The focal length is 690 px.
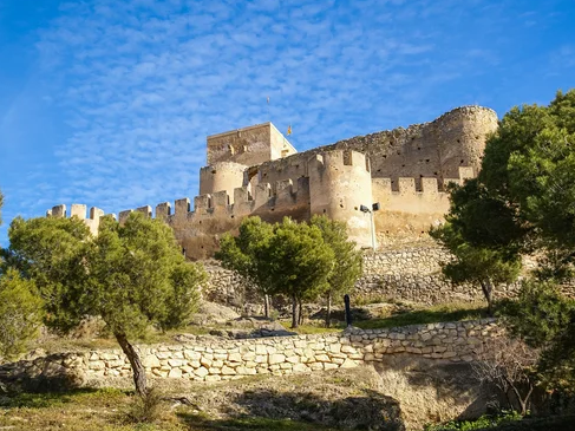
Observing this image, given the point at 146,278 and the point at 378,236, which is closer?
the point at 146,278

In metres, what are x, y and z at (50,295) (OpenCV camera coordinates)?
(-5.35, 1.81, 15.73)

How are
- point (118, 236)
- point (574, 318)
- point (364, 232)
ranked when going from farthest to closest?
point (364, 232), point (118, 236), point (574, 318)

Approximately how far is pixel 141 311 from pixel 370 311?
40.5 feet

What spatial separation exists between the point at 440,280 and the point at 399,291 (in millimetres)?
1840

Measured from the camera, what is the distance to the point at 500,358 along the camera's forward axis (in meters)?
16.4

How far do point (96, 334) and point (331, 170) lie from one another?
1901 cm

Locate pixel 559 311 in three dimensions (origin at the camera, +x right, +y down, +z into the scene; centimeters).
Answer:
(473, 166, 1207)

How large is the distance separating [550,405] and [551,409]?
0.44 ft

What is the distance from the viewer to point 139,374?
1520cm

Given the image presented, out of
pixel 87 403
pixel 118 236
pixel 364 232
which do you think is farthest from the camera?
pixel 364 232

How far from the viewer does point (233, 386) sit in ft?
52.4

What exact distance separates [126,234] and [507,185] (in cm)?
1013

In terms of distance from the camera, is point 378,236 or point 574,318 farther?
point 378,236

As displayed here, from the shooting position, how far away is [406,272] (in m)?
30.9

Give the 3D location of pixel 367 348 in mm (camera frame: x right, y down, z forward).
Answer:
(2077, 3449, 17983)

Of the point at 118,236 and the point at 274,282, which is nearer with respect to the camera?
the point at 118,236

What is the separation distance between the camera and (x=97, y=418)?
1295cm

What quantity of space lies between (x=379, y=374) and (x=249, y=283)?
47.1 feet

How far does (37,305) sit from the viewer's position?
47.0ft

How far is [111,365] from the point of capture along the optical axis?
17018 millimetres

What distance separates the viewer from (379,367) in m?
17.7

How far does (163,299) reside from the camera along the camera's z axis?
1642 centimetres
